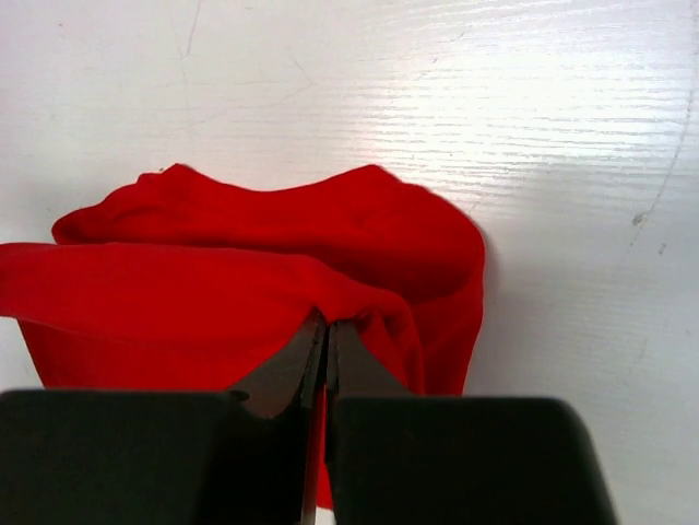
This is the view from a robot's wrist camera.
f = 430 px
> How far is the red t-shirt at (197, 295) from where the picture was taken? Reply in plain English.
Looks like 21 cm.
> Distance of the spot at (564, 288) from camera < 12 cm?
No.
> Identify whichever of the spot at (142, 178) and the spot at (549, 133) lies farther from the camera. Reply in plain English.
The spot at (142, 178) is more distant.
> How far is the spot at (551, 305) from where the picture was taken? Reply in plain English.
About 20 cm from the camera.
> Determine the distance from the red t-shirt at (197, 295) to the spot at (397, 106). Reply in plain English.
That's roughly 13 cm.
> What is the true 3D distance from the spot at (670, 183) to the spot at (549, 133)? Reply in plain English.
roughly 5 cm
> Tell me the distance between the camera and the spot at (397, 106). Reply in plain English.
The spot at (397, 106) sits about 21 cm away.
